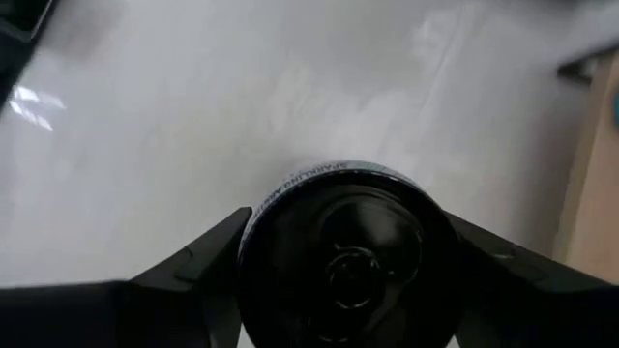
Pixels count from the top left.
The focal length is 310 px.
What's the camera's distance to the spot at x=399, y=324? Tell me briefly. 7.6 cm or so.
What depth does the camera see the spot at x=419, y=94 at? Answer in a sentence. It's 24.2 cm away.
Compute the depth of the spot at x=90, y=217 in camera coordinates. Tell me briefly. Around 22.4 cm.
